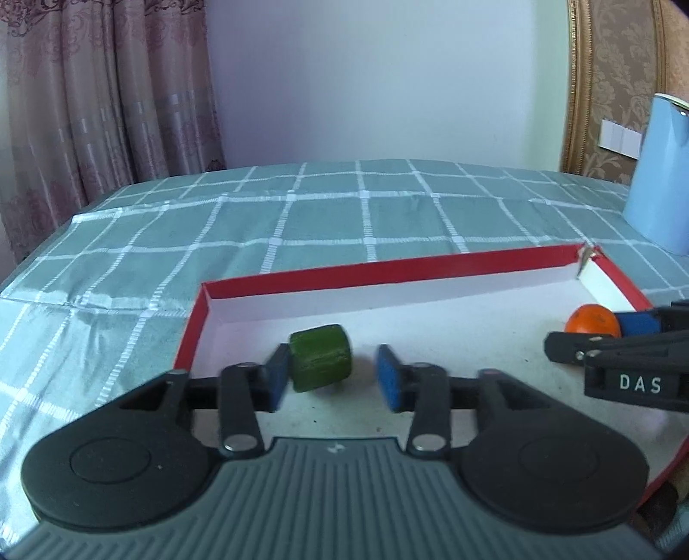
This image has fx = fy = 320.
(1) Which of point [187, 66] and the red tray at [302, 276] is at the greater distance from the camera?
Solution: I think point [187, 66].
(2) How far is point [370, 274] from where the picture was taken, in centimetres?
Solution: Point [370, 274] sits about 21.9 centimetres away.
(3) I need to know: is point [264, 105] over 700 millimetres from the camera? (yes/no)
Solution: yes
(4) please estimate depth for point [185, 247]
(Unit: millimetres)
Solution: Depth: 317 millimetres.
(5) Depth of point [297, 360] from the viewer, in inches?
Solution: 5.7 inches or so.
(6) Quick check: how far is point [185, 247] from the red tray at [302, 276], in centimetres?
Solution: Just about 17.4 centimetres.
